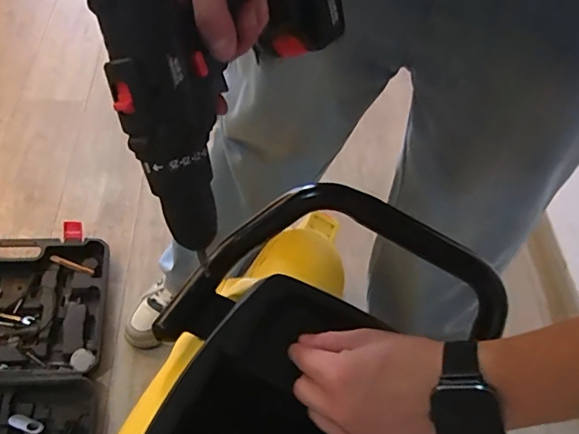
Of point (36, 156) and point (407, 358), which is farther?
point (36, 156)

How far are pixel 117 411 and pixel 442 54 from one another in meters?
0.858

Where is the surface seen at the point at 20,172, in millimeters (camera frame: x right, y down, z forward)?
(-709, -115, 1249)

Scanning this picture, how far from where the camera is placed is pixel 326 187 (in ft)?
1.394

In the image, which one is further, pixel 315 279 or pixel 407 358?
pixel 315 279

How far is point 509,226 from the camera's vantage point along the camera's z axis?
0.635 metres

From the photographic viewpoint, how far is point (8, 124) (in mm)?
1352

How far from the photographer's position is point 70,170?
50.25 inches

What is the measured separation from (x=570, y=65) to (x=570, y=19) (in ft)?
0.133

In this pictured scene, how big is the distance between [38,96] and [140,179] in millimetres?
479

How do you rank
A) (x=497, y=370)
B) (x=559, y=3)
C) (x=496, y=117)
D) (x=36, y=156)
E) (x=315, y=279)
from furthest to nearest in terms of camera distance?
(x=36, y=156)
(x=315, y=279)
(x=496, y=117)
(x=559, y=3)
(x=497, y=370)

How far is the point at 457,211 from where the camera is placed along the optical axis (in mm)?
634

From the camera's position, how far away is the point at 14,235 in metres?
1.131

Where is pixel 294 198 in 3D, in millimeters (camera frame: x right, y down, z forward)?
(1, -13, 421)

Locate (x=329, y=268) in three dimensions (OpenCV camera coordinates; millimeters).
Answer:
(57, 84, 794)

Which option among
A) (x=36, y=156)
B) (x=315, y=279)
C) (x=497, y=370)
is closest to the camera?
(x=497, y=370)

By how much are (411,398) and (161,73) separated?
0.254 metres

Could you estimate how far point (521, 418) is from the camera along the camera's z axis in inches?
12.29

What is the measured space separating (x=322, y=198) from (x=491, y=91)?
24.9 cm

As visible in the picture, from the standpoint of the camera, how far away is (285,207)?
42.2cm

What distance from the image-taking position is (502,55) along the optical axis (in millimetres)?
536

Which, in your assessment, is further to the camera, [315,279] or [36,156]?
[36,156]

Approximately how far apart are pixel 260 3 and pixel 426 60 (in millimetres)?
316
